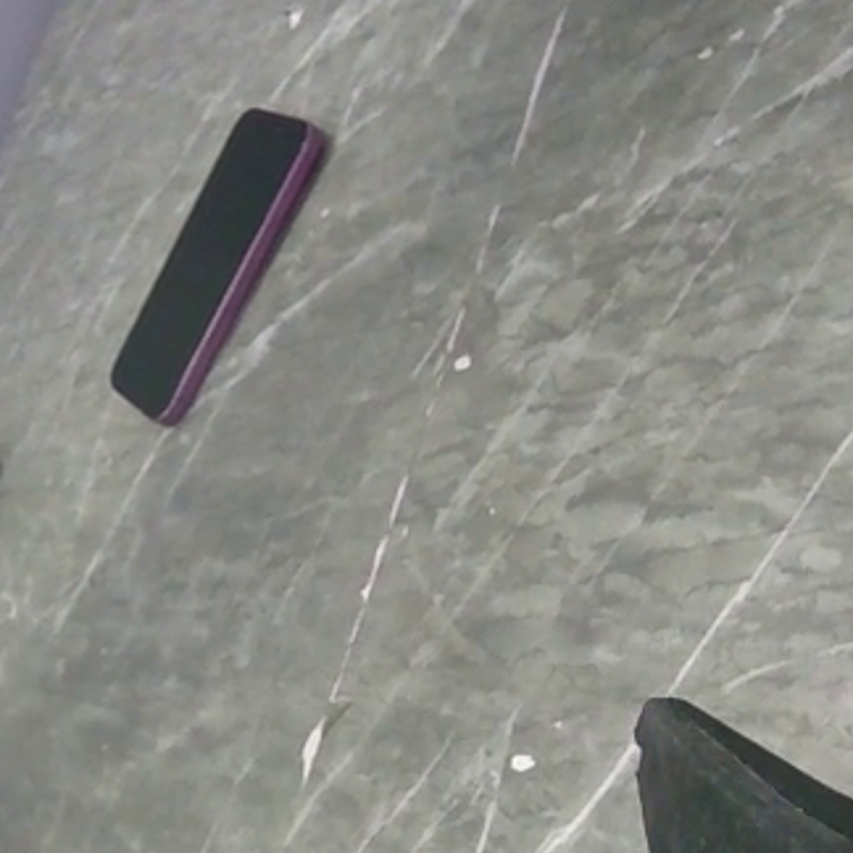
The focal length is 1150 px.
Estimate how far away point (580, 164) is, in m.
0.38
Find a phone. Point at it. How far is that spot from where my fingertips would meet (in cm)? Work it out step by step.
Where the fingertips would meet: pixel (305, 715), depth ≈ 14.9 cm
Phone: pixel (269, 156), depth ≈ 50.2 cm
Ahead = object depth - fingertip depth = 50.2 - 14.9 = 35.3 cm
Right of the fingertips ≈ -3.0 cm
Down from the fingertips ≈ -20.1 cm
Total distance = sqrt(ahead^2 + right^2 + down^2) = sqrt(35.3^2 + (-3.0)^2 + (-20.1)^2) = 40.7 cm
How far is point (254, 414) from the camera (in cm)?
47.1
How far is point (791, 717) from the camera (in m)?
0.27
